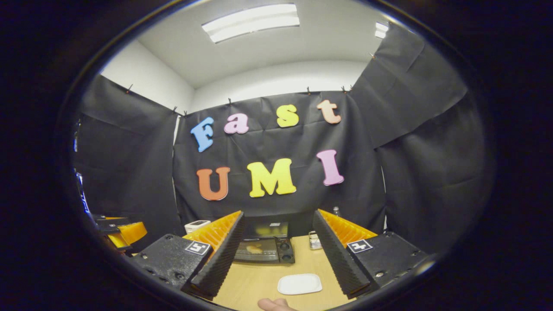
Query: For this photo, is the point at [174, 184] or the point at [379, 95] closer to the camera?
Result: The point at [379, 95].
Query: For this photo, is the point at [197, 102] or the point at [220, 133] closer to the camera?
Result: The point at [220, 133].
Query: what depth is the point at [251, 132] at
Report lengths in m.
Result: 1.220 m.
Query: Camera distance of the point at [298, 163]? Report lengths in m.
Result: 1.095 m.
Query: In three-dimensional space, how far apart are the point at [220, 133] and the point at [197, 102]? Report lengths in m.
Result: 1.601 m.
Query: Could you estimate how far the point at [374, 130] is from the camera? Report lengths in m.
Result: 0.953 m.
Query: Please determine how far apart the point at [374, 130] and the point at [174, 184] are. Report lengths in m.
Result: 1.910 m.
